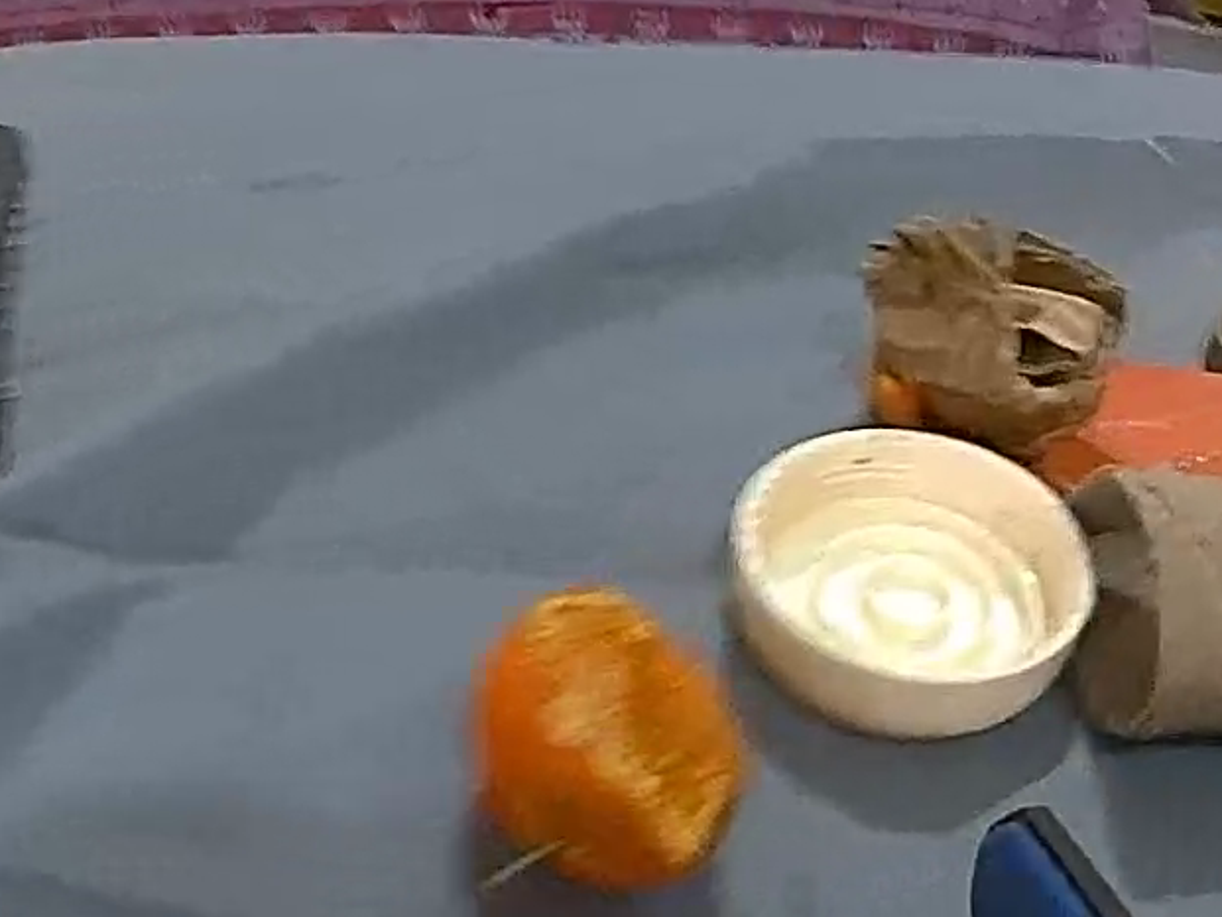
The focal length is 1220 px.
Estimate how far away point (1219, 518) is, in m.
0.159
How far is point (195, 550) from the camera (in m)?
0.210
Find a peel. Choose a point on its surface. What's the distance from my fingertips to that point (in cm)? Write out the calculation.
Where the fingertips would meet: at (467, 806), depth ≈ 13.1 cm
Peel: at (605, 734), depth ≈ 15.4 cm
Ahead = object depth - fingertip depth = 15.4 - 13.1 = 2.3 cm
Right of the fingertips ≈ 1.8 cm
Down from the fingertips ≈ -0.3 cm
Total distance = √(ahead² + right² + down²) = √(2.3² + 1.8² + (-0.3)²) = 2.9 cm
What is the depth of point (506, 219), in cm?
27.7
